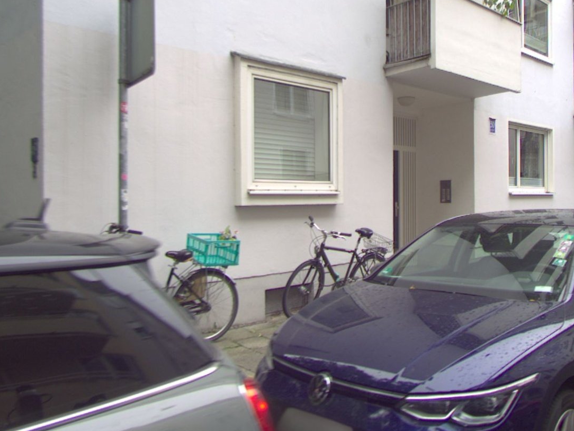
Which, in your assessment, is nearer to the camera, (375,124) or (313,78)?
(313,78)

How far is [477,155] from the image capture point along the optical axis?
29.6ft

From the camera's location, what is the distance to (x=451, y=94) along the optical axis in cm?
867

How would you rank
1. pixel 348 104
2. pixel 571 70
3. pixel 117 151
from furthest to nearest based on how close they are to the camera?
pixel 571 70 > pixel 348 104 > pixel 117 151

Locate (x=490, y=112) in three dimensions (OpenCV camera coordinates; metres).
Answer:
(3.71, -1.80, 9.27)

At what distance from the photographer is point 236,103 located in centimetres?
587

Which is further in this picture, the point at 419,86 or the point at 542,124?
the point at 542,124

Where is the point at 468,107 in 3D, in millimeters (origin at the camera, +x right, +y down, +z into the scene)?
(3230, -1844, 9084)

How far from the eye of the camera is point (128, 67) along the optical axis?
4842 millimetres

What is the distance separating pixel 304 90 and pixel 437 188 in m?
3.91

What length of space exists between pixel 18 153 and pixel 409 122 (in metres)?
6.82

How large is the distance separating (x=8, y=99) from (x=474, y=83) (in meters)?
6.40

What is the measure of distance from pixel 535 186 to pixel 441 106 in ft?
9.49

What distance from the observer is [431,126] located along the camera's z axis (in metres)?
9.71

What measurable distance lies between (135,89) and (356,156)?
3.13 m

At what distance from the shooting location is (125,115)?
15.8ft

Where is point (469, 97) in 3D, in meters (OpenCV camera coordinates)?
(3.20, -1.98, 8.92)

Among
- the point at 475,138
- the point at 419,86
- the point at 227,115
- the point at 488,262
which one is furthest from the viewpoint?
the point at 475,138

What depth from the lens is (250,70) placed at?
5853 millimetres

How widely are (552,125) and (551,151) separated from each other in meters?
0.54

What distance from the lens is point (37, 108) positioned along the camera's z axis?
15.7ft

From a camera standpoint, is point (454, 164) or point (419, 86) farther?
point (454, 164)

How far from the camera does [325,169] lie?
694cm
